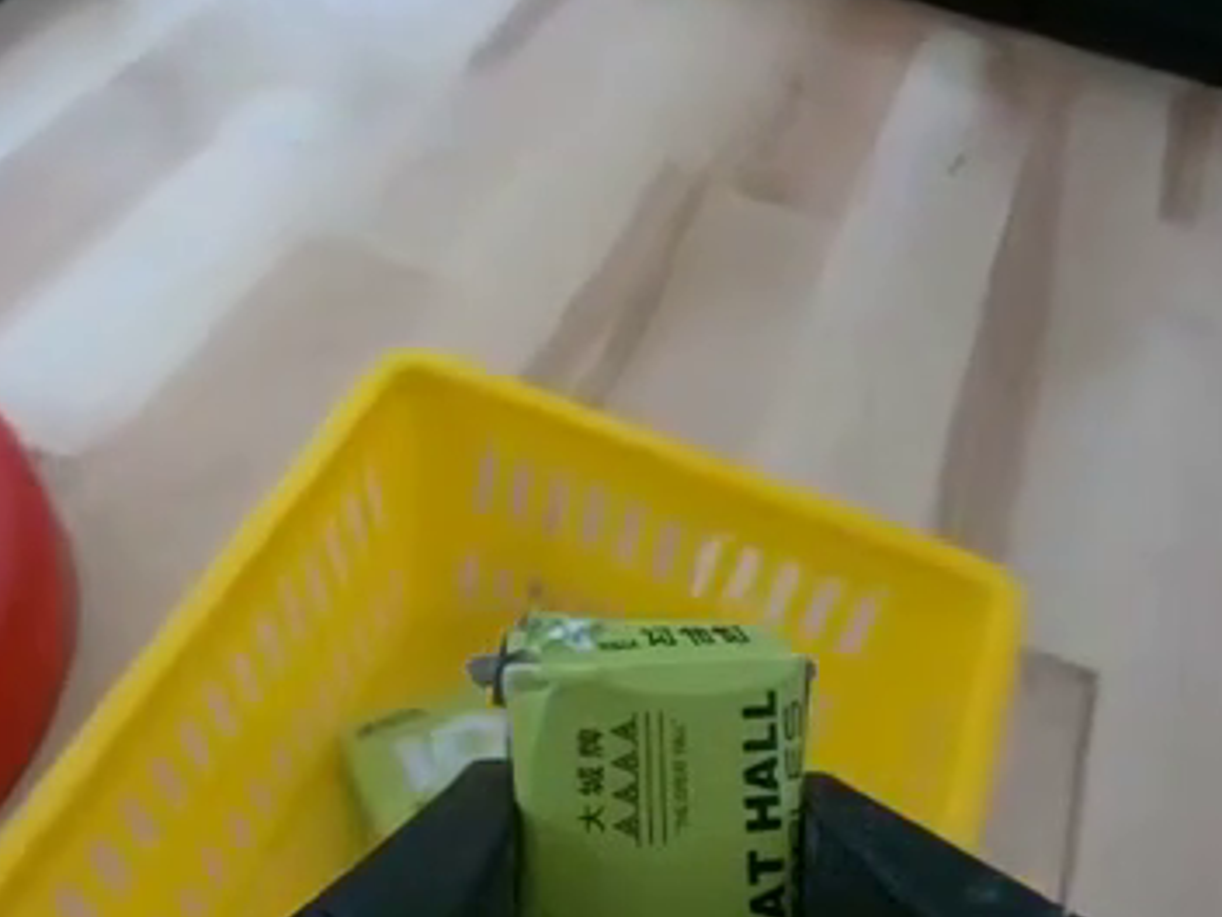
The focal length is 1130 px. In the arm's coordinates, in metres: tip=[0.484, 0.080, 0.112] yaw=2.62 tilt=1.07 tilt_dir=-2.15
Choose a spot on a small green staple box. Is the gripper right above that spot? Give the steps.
Small green staple box: at (657, 897)
Spot straight below the gripper: (655, 819)
Gap right in the image ≈ -0.002 m
Gap up in the image ≈ -0.013 m
Image right, in the arm's axes = (cos(yaw), sin(yaw)) = (cos(2.62), sin(2.62)) = (-0.867, 0.498)
Image up, in the arm's axes = (-sin(yaw), cos(yaw)) = (-0.498, -0.867)
Move = gap right × image right + gap up × image up = -0.002 × (-0.867, 0.498) + (-0.013) × (-0.498, -0.867) = (0.008, 0.010) m
New position = tip + move = (0.484, 0.080) + (0.008, 0.010) = (0.492, 0.090) m
Distance to move = √(0.008² + 0.010²) = 0.013 m
Lined up (within 0.02 m)? 0.013 < 0.02, so yes
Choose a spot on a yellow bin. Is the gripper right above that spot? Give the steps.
Yellow bin: at (300, 647)
Spot straight below the gripper: (655, 819)
Gap right in the image ≈ -0.047 m
Gap up in the image ≈ 0.066 m
Image right, in the arm's axes = (cos(yaw), sin(yaw)) = (cos(2.62), sin(2.62)) = (-0.867, 0.498)
Image up, in the arm's axes = (-sin(yaw), cos(yaw)) = (-0.498, -0.867)
Move = gap right × image right + gap up × image up = -0.047 × (-0.867, 0.498) + 0.066 × (-0.498, -0.867) = (0.008, -0.081) m
New position = tip + move = (0.484, 0.080) + (0.008, -0.081) = (0.492, -0.001) m
Distance to move = √(0.008² + (-0.081)²) = 0.081 m
Lined up (within 0.02 m)? 0.081 ≥ 0.02, so no
